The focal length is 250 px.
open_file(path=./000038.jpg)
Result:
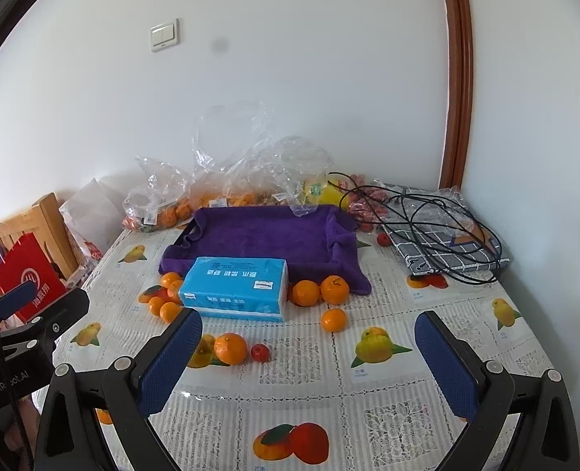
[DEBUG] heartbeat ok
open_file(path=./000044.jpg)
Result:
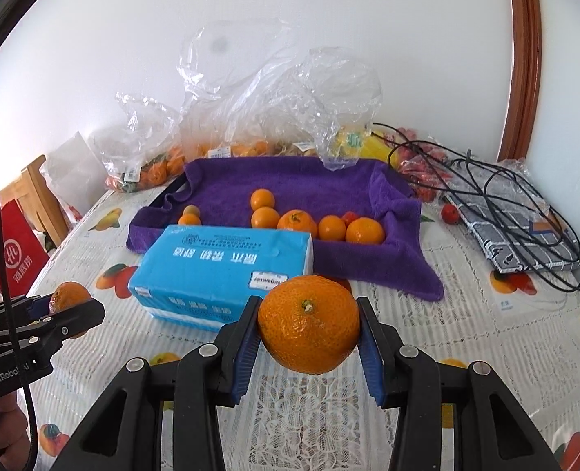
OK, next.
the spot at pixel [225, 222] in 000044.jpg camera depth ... 33.0 cm
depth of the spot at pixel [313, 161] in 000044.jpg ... 39.3 cm
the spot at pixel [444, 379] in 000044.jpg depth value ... 6.0 cm
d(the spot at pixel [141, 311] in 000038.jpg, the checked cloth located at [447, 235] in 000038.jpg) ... 63.0 cm
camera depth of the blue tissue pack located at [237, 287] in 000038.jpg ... 34.0 cm
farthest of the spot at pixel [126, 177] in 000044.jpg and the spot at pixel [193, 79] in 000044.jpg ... the spot at pixel [126, 177] in 000044.jpg
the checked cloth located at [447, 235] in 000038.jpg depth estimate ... 47.2 cm
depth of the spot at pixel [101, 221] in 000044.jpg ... 37.8 cm
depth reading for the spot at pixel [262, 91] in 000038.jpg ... 56.8 cm
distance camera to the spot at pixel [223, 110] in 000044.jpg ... 36.5 cm
